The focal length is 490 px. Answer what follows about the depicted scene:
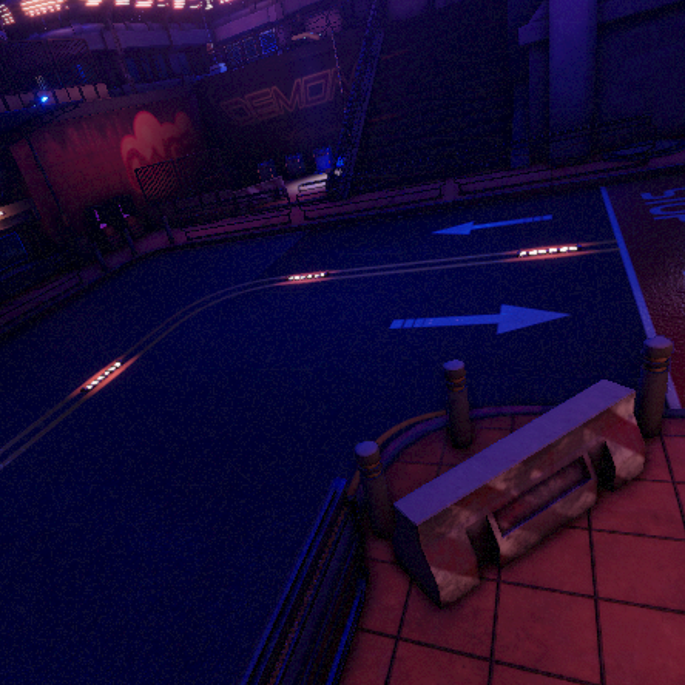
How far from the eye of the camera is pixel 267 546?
16.9ft

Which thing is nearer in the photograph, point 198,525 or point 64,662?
point 64,662

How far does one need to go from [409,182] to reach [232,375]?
13.5 metres

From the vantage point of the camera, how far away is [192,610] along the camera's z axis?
4567 mm

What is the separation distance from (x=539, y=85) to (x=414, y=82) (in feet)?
24.0

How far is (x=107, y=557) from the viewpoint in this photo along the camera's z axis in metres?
5.39

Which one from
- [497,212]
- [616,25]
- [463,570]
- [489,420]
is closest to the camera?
[463,570]

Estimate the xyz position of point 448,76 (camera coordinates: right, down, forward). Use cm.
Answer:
(420, -1087, 2217)

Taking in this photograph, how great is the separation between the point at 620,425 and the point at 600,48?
1588 centimetres

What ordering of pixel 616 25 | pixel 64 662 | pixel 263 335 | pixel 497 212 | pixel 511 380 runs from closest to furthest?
1. pixel 64 662
2. pixel 511 380
3. pixel 263 335
4. pixel 497 212
5. pixel 616 25

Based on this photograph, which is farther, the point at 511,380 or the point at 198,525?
the point at 511,380

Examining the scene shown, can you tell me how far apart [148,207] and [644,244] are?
21.6 metres

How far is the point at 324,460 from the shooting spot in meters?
6.30

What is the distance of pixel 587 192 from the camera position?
1445 centimetres

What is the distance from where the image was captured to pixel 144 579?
501 cm

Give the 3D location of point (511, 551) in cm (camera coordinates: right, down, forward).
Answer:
(142, 180, 424)

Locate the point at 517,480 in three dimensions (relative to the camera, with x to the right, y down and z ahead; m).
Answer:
(1.45, 1.18, 4.23)

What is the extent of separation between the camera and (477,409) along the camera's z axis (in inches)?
251

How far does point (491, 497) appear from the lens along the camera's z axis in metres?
4.11

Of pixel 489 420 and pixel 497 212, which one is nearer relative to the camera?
pixel 489 420

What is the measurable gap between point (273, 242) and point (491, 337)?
35.3 feet

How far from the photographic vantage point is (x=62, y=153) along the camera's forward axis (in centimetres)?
2092

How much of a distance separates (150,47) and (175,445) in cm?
2735
